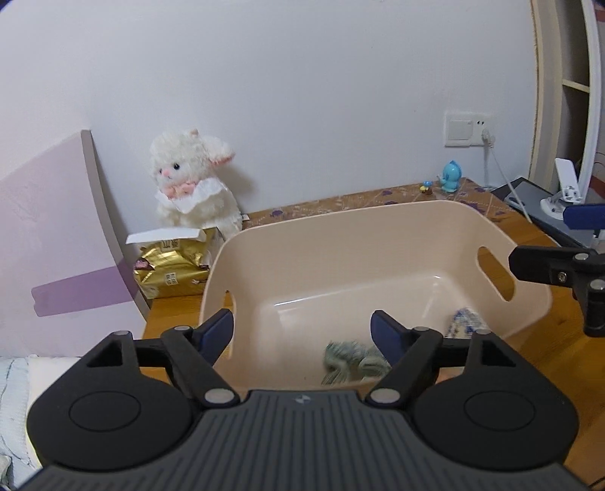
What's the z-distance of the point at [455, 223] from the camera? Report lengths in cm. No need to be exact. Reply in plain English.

The distance from the camera to the point at [455, 223] is 31 cm.

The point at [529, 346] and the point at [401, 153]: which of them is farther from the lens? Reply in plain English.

Given the point at [529, 346] and the point at [401, 153], the farther one from the lens is the point at [401, 153].

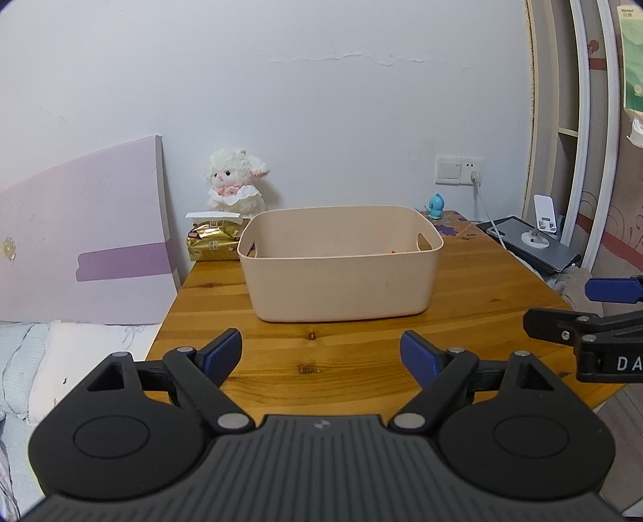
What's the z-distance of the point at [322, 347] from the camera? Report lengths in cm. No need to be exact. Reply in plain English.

The distance from the camera to the point at [322, 347] is 39 cm.

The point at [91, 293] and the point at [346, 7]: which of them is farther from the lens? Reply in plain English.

Given the point at [91, 293] and the point at [346, 7], the farther one from the lens is the point at [91, 293].

